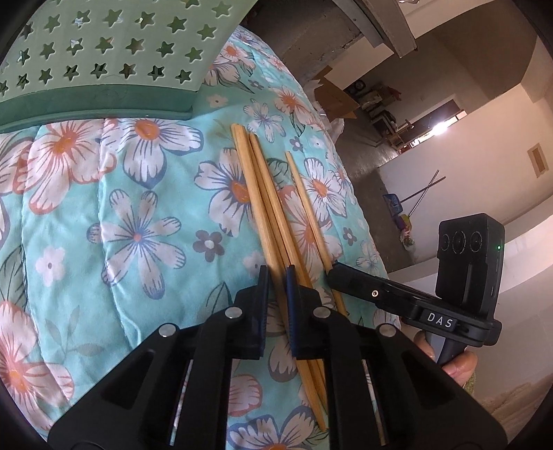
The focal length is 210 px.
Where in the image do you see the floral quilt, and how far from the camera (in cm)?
(103, 225), 7.5 cm

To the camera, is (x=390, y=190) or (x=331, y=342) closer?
(x=331, y=342)

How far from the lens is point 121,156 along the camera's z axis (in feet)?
0.29

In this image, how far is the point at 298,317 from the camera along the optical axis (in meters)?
0.08

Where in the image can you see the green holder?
(103,50)

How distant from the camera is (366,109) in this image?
3.66 m

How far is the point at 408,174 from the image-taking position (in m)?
2.06

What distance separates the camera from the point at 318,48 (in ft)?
1.21

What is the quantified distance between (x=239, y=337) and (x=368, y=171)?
2307 mm

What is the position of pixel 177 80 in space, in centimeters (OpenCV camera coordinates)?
(-6.2, -9.0, 10.1)

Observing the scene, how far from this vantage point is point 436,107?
114.66 inches

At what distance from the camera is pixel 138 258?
0.08m

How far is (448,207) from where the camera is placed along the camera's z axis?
170.6 cm

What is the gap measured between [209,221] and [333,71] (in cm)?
140.0

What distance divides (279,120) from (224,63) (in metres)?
0.09

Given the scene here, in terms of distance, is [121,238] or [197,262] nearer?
[121,238]

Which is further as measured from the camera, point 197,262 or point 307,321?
point 197,262

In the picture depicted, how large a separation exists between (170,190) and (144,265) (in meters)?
0.04

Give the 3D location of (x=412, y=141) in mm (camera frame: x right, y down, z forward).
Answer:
(2859, -1738, 3561)
